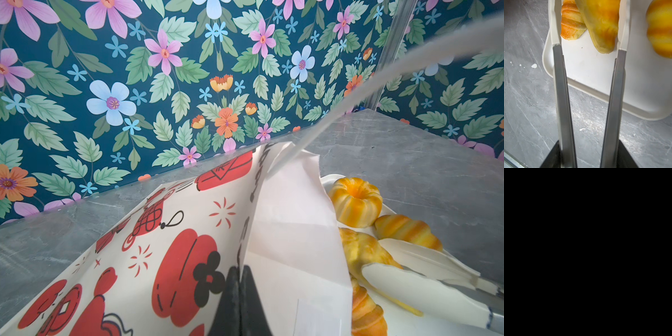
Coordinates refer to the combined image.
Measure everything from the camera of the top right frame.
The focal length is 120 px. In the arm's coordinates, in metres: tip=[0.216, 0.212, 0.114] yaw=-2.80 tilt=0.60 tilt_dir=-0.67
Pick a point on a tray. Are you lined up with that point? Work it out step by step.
Tray: pixel (639, 89)
Spot straight below the gripper: (587, 145)
Gap right in the picture ≈ 0.047 m
Gap up in the picture ≈ 0.037 m
Picture right, in the arm's axes = (cos(yaw), sin(yaw)) = (cos(-2.80), sin(-2.80)) = (-0.942, -0.335)
Picture up, in the arm's axes = (-sin(yaw), cos(yaw)) = (0.335, -0.942)
Move = gap right × picture right + gap up × picture up = 0.047 × (-0.942, -0.335) + 0.037 × (0.335, -0.942) = (-0.032, -0.051) m
Goal = tip + move = (0.216, 0.212) + (-0.032, -0.051) = (0.184, 0.161) m
Distance to move = √((-0.032)² + (-0.051)²) = 0.060 m
Lined up (within 0.02 m)? 0.060 ≥ 0.02, so no
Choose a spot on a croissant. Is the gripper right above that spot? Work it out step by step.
Croissant: pixel (598, 9)
Spot straight below the gripper: (587, 145)
Gap right in the picture ≈ 0.000 m
Gap up in the picture ≈ 0.124 m
Picture right, in the arm's axes = (cos(yaw), sin(yaw)) = (cos(-2.80), sin(-2.80)) = (-0.942, -0.335)
Picture up, in the arm's axes = (-sin(yaw), cos(yaw)) = (0.335, -0.942)
Move = gap right × picture right + gap up × picture up = 0.000 × (-0.942, -0.335) + 0.124 × (0.335, -0.942) = (0.042, -0.117) m
Goal = tip + move = (0.216, 0.212) + (0.042, -0.117) = (0.258, 0.095) m
Distance to move = √(0.042² + (-0.117)²) = 0.124 m
Lined up (within 0.02 m)? 0.124 ≥ 0.02, so no
